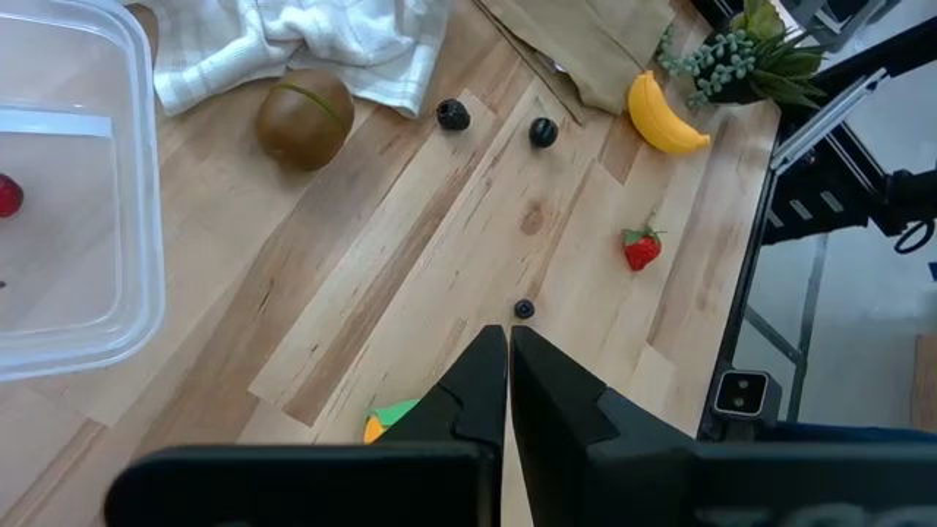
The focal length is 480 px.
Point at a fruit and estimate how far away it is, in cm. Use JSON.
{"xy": [665, 131], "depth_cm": 47.6}
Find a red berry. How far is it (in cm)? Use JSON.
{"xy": [641, 242], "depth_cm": 43.2}
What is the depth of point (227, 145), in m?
0.30
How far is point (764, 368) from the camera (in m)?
2.13
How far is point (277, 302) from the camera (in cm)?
29.5
